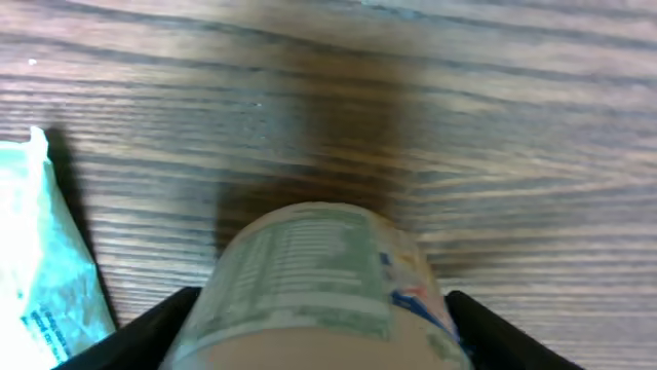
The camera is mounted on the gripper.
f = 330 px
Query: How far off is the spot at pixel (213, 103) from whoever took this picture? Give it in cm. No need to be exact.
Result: 9 centimetres
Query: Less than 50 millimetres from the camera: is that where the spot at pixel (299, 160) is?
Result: no
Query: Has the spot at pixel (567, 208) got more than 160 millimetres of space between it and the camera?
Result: no
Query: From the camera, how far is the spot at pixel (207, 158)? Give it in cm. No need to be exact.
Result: 9 centimetres
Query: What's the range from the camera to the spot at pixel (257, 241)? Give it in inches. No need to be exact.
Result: 3 inches
